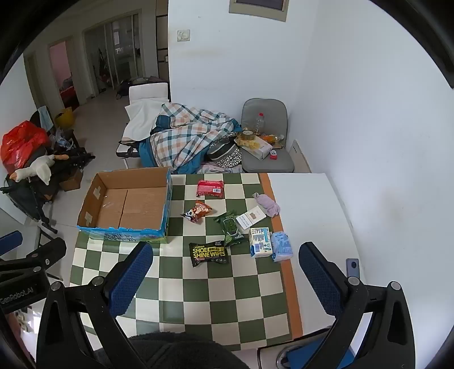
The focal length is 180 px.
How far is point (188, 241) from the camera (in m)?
0.553
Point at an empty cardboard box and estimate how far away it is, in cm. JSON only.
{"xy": [128, 204], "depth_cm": 60.3}
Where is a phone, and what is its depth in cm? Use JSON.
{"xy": [352, 267], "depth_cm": 50.8}
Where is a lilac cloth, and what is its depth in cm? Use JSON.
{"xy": [268, 204], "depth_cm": 62.1}
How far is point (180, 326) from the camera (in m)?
0.383
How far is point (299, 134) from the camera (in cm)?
115.5
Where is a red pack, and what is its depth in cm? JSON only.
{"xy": [210, 188], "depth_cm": 66.0}
